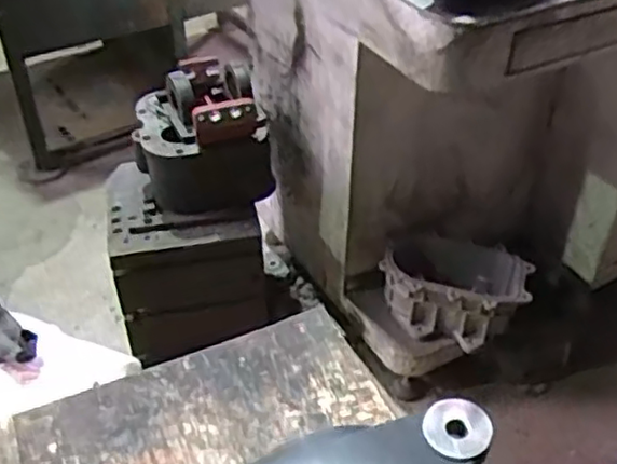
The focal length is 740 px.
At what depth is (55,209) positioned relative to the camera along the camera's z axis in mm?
2180

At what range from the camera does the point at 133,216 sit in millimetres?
1426

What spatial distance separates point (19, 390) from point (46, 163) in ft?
4.71

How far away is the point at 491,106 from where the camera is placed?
4.455 feet

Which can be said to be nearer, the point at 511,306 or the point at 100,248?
the point at 511,306

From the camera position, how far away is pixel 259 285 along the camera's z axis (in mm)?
1443

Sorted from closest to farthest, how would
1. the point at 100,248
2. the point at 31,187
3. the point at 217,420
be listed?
the point at 217,420
the point at 100,248
the point at 31,187

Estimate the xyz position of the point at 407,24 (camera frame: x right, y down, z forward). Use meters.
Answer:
(0.140, -0.294, 1.031)

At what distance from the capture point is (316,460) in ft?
1.85

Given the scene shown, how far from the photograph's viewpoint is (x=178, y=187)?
1.42 metres

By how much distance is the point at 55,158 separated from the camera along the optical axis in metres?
2.29

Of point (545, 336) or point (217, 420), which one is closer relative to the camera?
point (217, 420)

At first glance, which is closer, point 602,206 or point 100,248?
point 602,206

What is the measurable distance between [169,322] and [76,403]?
0.64 meters

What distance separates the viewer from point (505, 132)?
4.658 ft

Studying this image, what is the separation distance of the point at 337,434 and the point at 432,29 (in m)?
0.60

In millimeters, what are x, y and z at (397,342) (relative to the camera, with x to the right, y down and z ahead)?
(171, 213, 1408)

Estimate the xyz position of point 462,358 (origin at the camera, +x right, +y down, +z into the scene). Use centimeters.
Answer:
(30.7, 25.4, 145.6)

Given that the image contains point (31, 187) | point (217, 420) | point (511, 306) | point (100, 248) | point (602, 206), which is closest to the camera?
point (217, 420)

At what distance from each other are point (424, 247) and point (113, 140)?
123.6 cm

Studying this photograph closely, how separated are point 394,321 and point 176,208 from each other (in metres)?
0.48

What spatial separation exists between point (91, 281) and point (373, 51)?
0.97 meters

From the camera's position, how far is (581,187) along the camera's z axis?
1528 millimetres
